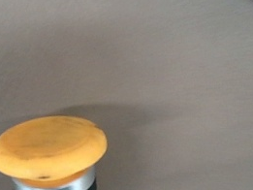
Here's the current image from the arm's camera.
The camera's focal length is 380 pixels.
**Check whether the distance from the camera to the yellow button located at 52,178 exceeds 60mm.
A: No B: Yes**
B

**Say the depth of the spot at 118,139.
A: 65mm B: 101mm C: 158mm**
C

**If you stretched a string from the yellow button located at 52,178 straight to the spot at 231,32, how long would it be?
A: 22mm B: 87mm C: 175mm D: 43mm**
B

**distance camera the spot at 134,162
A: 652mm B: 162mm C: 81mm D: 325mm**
B

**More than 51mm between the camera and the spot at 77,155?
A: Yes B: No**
A

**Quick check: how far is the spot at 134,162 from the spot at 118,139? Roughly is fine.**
13mm

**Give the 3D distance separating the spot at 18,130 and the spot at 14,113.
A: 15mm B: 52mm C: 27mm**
A

